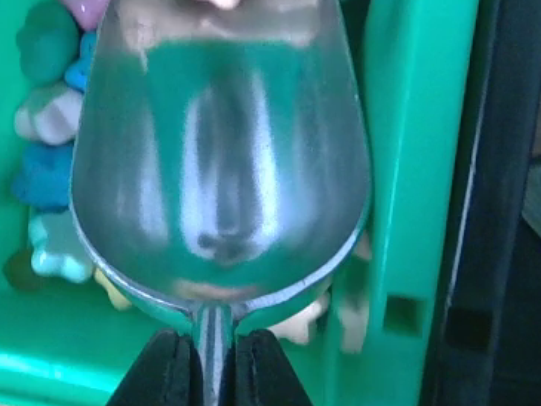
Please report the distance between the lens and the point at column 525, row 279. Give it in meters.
It's about 0.171 metres away.
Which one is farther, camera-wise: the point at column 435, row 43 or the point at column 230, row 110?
That would be the point at column 230, row 110.
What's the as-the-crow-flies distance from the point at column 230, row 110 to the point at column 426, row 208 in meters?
It comes to 0.045 metres.
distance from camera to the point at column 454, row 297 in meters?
Roughly 0.096 metres.
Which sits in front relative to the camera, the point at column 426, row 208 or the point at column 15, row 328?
The point at column 426, row 208, I think.
